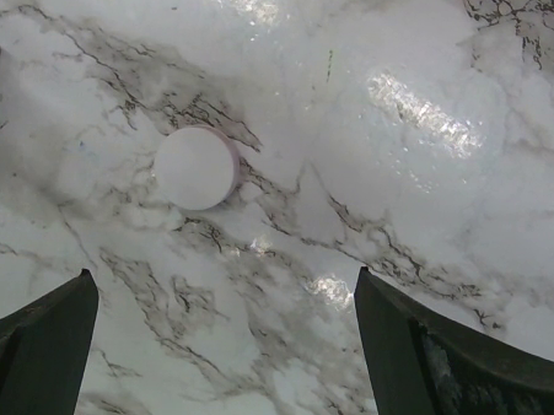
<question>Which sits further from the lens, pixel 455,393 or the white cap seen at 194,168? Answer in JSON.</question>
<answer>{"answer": "white cap seen at 194,168"}</answer>
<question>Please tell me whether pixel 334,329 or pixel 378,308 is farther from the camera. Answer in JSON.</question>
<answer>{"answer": "pixel 334,329"}</answer>
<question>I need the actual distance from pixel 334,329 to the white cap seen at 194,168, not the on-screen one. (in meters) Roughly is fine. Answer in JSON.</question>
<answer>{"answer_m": 0.10}</answer>
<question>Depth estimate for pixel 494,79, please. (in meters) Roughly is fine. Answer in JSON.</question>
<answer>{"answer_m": 0.21}</answer>
